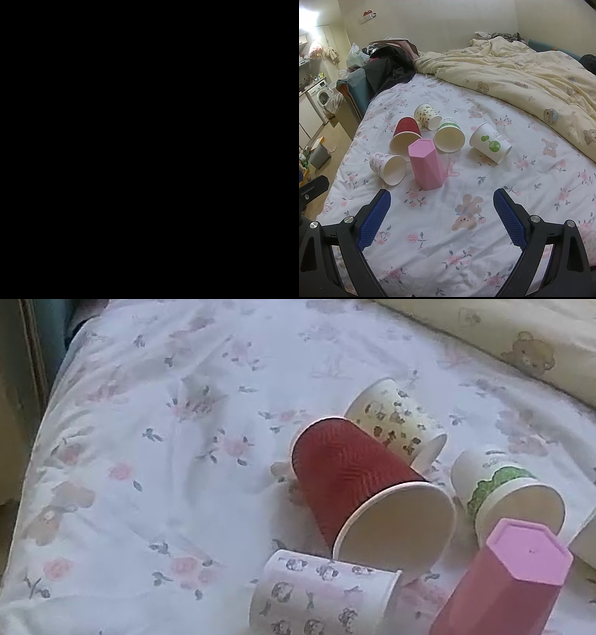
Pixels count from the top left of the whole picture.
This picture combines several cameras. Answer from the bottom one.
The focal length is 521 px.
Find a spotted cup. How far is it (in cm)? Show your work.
Position in the image: (399, 420)
Endpoints: (360, 392), (440, 452)
Size in pixels = √((440 − 360)² + (452 − 392)²) = 100 px
Actual size ≈ 8.3 cm
Depth = focal length × actual size ÷ size in pixels = 521 × 8.3 ÷ 100 = 43.2 cm
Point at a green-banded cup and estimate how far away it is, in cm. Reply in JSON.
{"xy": [505, 492], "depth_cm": 34.1}
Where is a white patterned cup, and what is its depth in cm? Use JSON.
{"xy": [323, 619], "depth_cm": 26.8}
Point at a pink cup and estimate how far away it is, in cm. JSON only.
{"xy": [496, 607], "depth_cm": 26.2}
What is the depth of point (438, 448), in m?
0.433
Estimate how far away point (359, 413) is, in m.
0.428
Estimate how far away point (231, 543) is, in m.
0.369
